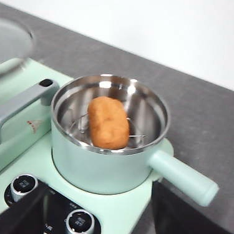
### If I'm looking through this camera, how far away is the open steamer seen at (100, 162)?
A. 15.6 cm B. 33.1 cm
B

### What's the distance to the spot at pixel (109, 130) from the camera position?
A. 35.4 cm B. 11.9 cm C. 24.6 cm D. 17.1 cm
A

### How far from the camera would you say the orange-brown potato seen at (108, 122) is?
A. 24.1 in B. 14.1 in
B

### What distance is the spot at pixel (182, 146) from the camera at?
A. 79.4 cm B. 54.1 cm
B

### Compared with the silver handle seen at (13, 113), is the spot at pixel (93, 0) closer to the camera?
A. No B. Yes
A

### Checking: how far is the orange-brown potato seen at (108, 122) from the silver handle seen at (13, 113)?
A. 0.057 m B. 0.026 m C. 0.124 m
C

